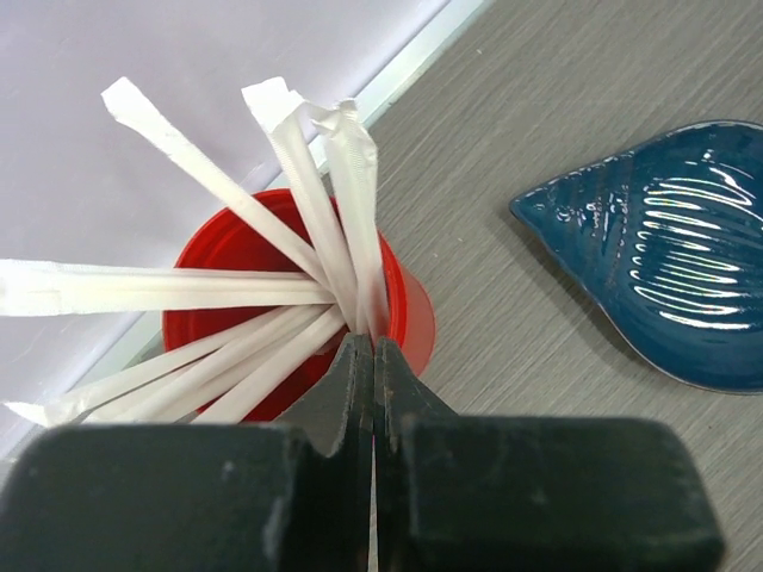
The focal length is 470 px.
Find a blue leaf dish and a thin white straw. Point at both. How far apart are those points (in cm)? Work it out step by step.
Blue leaf dish: pixel (656, 227), depth ~ 29.1 cm
Thin white straw: pixel (131, 107), depth ~ 15.7 cm
Offset in the image plane ~ 25.7 cm
Depth offset = 29.1 - 15.7 = 13.4 cm
Distance = sqrt(offset in the image plane**2 + depth offset**2) = sqrt(25.7**2 + 13.4**2) = 29.0 cm
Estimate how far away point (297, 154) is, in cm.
17.3
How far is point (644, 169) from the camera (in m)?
0.290
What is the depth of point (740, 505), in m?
0.280
